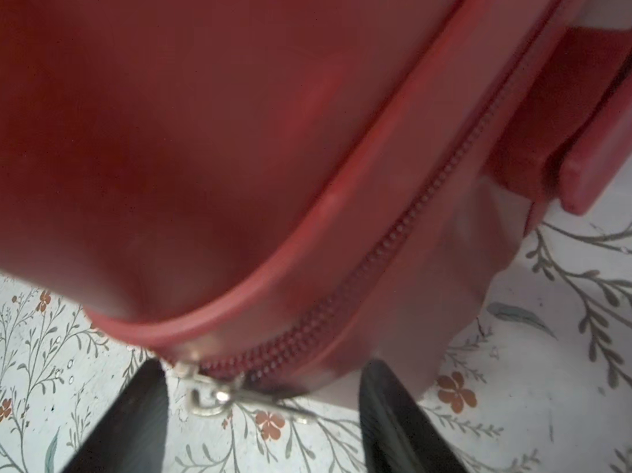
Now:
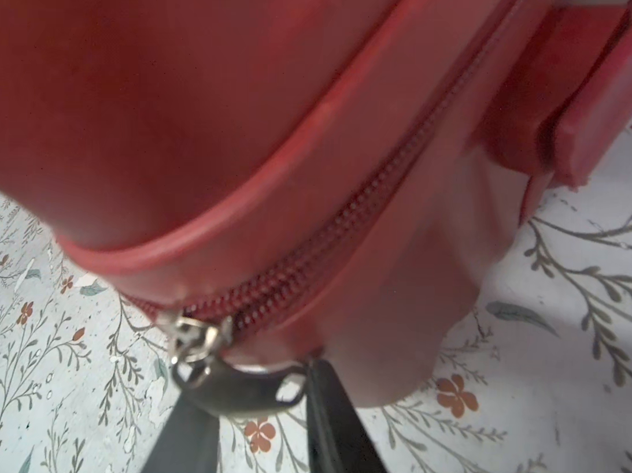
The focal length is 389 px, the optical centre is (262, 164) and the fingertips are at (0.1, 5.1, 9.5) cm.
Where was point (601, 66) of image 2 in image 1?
[609, 100]
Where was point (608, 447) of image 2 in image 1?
[598, 445]
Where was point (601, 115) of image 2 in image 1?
[606, 152]
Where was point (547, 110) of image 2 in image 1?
[554, 144]
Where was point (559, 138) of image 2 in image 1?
[565, 174]
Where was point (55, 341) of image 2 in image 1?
[74, 328]
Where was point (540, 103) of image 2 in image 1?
[547, 137]
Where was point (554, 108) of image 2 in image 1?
[560, 143]
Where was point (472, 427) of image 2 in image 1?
[471, 422]
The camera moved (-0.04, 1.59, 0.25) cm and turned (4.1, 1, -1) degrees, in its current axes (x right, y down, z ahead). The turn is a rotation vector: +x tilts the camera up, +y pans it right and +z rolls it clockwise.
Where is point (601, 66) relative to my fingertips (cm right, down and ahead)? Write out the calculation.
In image 1: (609, 100)
Lens distortion: small
With the camera's turn undone = (609, 100) rotated by (-4.1, -1, 1) degrees = (595, 135)
Parallax in y = 135 - 66 = 69 px
Pixels from centre = 135 - 164 = -29 px
Depth = (focal length · move down - pixels from centre · move ahead) / parallax = (389 · 1.59 - (-29) · 0.25) / 69 = (618.51 - (-7.25)) / 69 = 625.76 / 69 = 9.1 cm
Right of the camera ≈ 7.9 cm
Down from the camera ≈ -2.1 cm
Offset = (right, down, depth) - fingertips = (7.9, -2.1, 9.1) - (0.1, 5.1, 9.5) = (7.8, -7.2, -0.4) cm
Would closing now pinch that exact spot? no
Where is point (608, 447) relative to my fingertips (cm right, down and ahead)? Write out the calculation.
In image 1: (598, 445)
Lens distortion: small
With the camera's turn undone = (598, 445) rotated by (-4.1, -1, 1) degrees = (600, 491)
Parallax in y = 491 - 447 = 44 px
Pixels from centre = 491 - 164 = 327 px
Depth = (focal length · move down - pixels from centre · move ahead) / parallax = (389 · 1.59 - 327 · 0.25) / 44 = (618.51 - 81.75) / 44 = 536.76 / 44 = 12.2 cm
Right of the camera ≈ 10.9 cm
Down from the camera ≈ 8.3 cm
Offset = (right, down, depth) - fingertips = (10.9, 8.3, 12.2) - (0.1, 5.1, 9.5) = (10.8, 3.2, 2.7) cm
Would closing now pinch that exact spot? no
